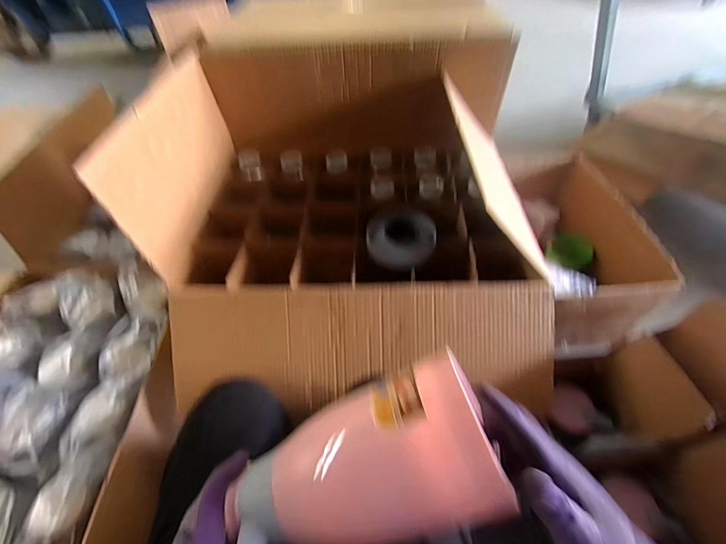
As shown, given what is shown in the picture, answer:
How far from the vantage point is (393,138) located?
88.6 centimetres

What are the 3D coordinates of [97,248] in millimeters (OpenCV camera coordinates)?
(-765, -67, 969)

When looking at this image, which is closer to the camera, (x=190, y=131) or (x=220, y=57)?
(x=190, y=131)

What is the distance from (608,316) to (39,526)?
134.2 cm

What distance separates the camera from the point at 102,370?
73.0cm

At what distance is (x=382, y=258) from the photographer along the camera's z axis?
671mm

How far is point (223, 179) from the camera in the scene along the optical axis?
2.920 ft

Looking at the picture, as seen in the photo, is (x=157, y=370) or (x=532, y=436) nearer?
(x=532, y=436)

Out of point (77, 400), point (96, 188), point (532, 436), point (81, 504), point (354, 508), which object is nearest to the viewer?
point (532, 436)

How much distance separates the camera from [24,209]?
87.0 cm

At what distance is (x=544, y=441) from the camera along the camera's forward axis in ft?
0.949

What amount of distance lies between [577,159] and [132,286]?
152.7 centimetres

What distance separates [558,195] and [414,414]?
1386mm

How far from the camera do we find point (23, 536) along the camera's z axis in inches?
22.03

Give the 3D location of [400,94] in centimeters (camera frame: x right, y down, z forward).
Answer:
(9.1, -43.4, 82.0)

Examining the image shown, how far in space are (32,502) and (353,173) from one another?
0.937 metres

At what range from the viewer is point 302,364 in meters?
0.633

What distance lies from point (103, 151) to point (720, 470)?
1029mm

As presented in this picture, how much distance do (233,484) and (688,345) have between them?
92.6cm

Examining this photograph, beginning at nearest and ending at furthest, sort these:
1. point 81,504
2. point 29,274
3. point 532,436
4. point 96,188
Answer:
point 532,436
point 96,188
point 81,504
point 29,274

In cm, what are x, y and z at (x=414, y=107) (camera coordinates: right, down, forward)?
(12.7, -40.9, 83.7)

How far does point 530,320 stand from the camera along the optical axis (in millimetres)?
612

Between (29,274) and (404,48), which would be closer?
(404,48)
